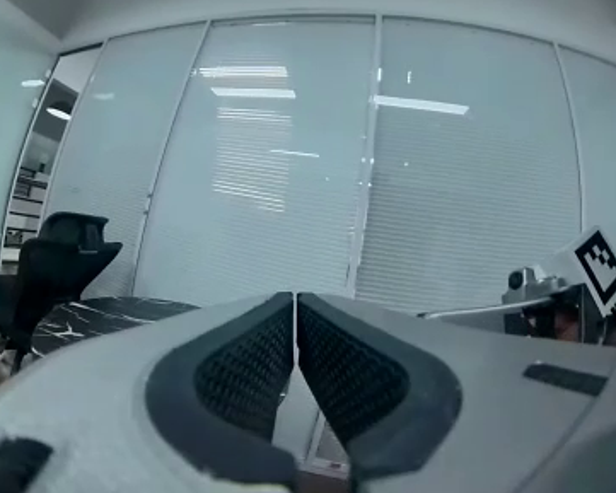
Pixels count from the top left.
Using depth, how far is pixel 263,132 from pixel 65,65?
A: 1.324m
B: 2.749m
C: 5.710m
B: 2.749m
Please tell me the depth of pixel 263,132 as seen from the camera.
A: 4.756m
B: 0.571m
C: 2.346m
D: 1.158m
D: 1.158m
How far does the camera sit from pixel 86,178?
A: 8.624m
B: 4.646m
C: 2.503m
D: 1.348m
D: 1.348m
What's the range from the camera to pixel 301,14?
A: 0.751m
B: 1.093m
B: 1.093m
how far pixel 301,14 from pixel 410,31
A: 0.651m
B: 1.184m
A: 0.651m
